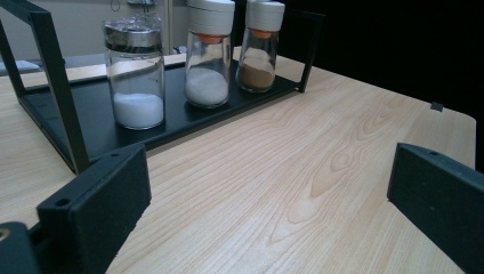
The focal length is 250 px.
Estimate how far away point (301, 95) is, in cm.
49.2
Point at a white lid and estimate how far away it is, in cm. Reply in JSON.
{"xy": [210, 13], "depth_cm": 30.8}
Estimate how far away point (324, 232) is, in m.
0.223
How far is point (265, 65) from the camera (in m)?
0.421
